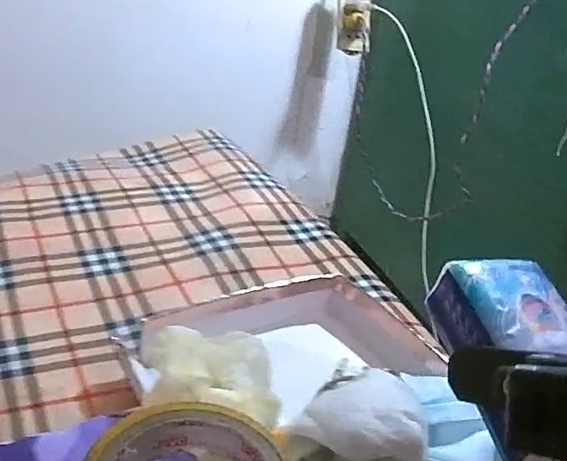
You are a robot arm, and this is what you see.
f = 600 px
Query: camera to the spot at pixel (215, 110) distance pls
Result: 115.6 cm
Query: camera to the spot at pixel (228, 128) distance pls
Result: 118.7 cm
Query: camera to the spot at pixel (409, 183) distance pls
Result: 111.9 cm
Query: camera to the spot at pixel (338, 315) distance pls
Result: 46.4 cm
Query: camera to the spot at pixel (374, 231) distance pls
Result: 124.2 cm
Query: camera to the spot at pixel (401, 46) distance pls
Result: 108.8 cm
